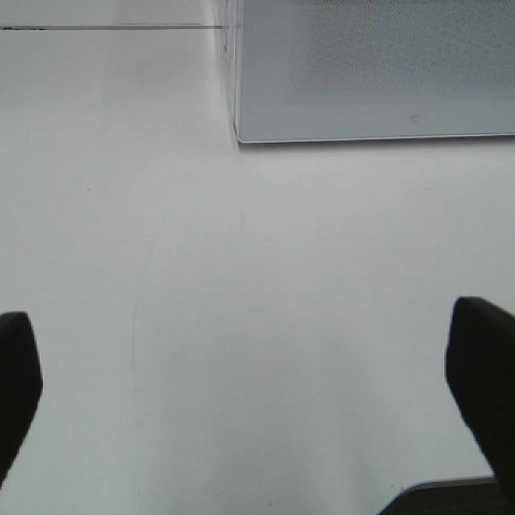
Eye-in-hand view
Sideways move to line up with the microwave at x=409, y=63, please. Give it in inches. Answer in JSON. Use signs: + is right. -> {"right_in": 6.0}
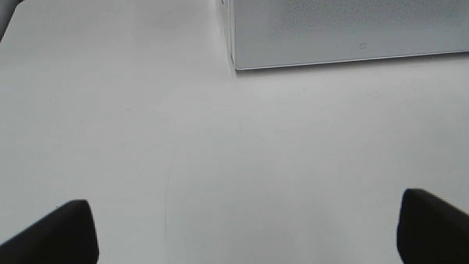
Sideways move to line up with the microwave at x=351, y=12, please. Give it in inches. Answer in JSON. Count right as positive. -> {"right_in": 5.2}
